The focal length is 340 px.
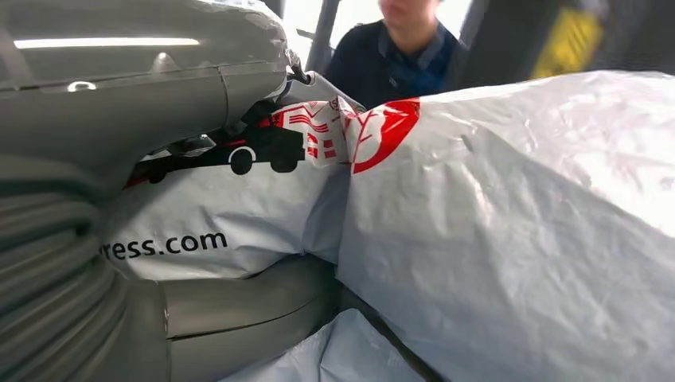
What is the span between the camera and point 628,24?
23.6 centimetres

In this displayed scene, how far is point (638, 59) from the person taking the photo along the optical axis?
0.237 meters

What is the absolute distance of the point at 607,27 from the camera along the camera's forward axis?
0.241 m

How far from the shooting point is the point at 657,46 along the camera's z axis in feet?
0.761

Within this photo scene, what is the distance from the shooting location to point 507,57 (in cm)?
27.3

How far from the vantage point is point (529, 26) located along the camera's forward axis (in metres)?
0.262

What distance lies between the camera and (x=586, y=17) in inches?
9.67

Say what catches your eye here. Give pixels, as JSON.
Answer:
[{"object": "film", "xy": [493, 224]}]
